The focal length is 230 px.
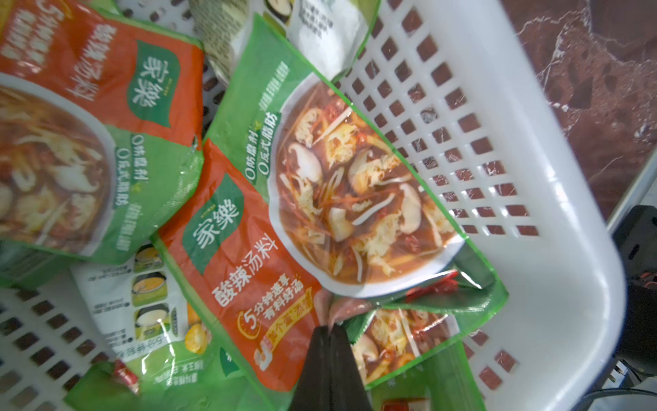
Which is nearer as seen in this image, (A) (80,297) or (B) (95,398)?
(B) (95,398)

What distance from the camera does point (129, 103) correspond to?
0.419ft

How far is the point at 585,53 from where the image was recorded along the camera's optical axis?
0.673 ft

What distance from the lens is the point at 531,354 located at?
0.097 meters

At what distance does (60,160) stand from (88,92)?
1.46 inches

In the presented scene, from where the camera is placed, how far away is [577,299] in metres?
0.093

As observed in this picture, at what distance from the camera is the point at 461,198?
11.5 cm

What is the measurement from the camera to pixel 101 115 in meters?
0.123

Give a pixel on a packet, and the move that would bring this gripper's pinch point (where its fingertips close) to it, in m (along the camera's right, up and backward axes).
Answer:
(319, 198), offset (-0.004, 0.053, -0.021)

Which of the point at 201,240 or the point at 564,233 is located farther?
the point at 201,240

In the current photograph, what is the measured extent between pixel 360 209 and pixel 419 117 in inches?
1.91

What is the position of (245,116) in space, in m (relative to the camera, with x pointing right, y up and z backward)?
(-0.045, 0.045, -0.125)

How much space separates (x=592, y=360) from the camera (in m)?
0.092

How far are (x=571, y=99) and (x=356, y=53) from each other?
0.231m

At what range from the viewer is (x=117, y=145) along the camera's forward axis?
12.3 centimetres

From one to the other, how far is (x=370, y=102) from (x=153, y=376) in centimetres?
19.1

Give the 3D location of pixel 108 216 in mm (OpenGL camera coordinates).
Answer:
(-114, -6, -119)

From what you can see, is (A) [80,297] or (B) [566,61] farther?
(B) [566,61]
